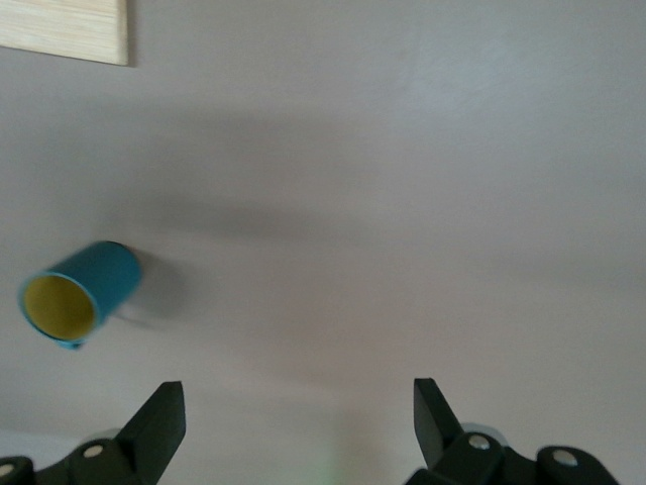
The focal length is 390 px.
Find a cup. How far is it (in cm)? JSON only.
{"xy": [68, 298], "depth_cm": 44.0}
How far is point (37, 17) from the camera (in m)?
0.37
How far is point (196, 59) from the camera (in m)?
0.39
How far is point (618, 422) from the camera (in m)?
0.51
